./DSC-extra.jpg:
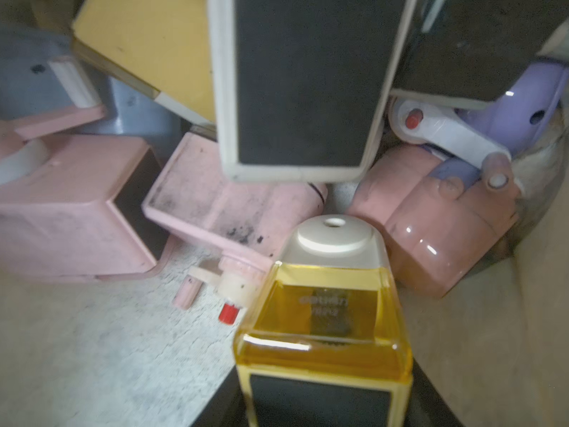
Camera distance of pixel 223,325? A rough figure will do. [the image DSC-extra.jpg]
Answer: 156 mm.
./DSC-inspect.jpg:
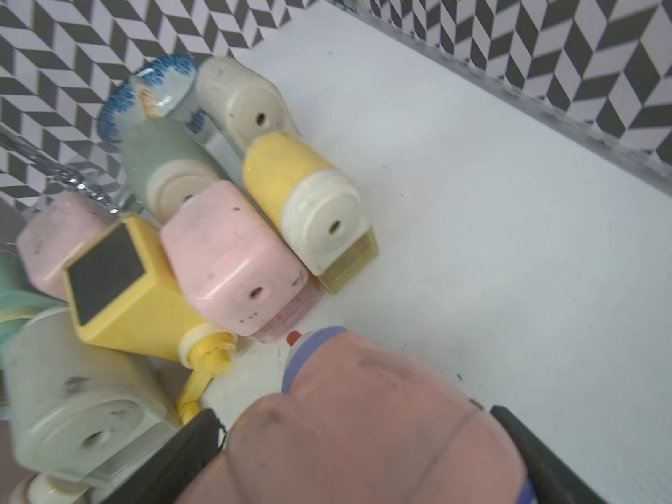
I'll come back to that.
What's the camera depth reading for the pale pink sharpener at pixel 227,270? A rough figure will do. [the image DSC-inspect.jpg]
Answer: 132 mm.
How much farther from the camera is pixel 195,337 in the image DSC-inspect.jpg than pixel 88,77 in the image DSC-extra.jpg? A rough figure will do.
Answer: 52 mm.
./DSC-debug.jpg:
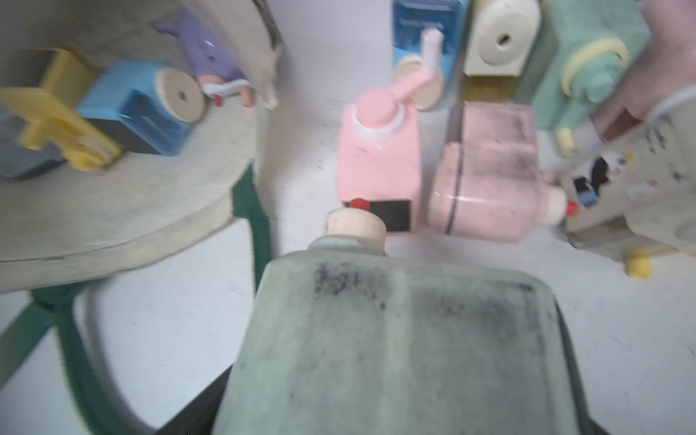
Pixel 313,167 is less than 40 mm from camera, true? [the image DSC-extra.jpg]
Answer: Nope.
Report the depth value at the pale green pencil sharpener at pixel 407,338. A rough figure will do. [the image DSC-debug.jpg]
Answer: 54 mm.
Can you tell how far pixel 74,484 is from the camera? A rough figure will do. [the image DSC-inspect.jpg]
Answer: 142 mm.
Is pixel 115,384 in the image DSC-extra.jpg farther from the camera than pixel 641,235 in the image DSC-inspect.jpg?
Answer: Nope.
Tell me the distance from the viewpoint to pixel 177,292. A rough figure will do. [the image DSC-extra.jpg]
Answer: 158 mm.
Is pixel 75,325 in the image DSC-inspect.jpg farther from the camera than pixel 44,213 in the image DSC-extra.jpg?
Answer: Yep.
